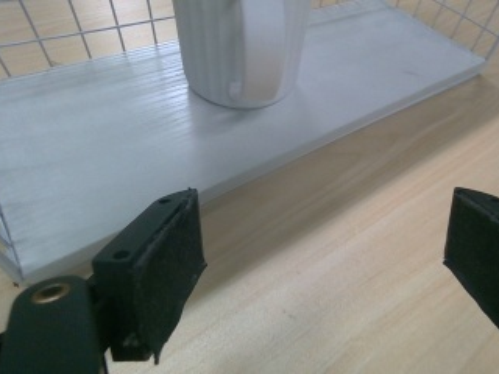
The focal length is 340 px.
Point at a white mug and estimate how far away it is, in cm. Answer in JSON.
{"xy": [242, 35], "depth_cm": 14.9}
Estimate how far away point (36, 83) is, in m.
0.224
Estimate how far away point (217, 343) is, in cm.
15.4
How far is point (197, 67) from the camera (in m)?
0.215
